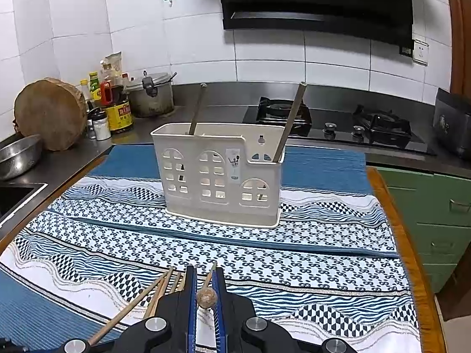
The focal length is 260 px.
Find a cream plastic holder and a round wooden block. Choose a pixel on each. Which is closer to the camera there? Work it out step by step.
Cream plastic holder: pixel (219, 175), depth ≈ 36.6 cm
Round wooden block: pixel (50, 108), depth ≈ 81.6 cm
Comparison: 36.6 < 81.6
Closer to the camera: cream plastic holder
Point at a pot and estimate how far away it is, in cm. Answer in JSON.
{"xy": [151, 97], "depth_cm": 105.6}
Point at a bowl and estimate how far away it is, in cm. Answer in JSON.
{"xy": [17, 157], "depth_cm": 73.3}
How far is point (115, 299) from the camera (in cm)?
31.0
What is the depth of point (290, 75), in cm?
104.5
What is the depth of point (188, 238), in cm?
39.1
